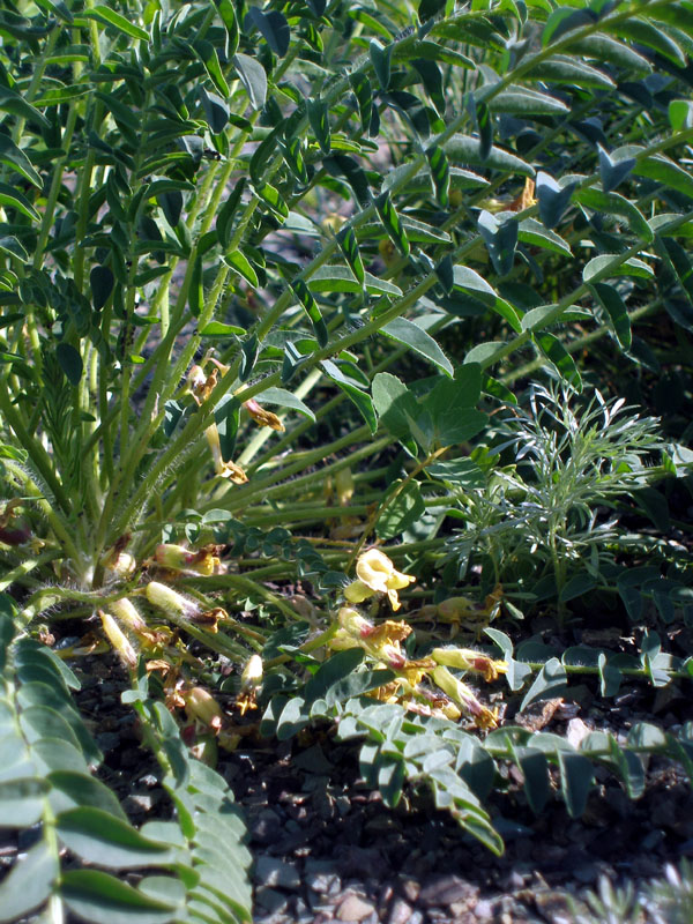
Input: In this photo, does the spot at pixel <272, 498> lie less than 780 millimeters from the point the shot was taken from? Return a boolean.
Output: true
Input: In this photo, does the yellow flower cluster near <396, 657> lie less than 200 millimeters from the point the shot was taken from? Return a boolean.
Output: false
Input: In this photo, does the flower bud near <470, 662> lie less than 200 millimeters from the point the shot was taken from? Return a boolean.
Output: false
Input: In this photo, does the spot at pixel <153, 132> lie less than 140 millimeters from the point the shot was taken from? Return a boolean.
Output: false
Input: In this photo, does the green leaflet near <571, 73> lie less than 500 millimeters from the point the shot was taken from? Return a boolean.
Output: true
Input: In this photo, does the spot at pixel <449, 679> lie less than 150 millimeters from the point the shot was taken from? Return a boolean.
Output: false
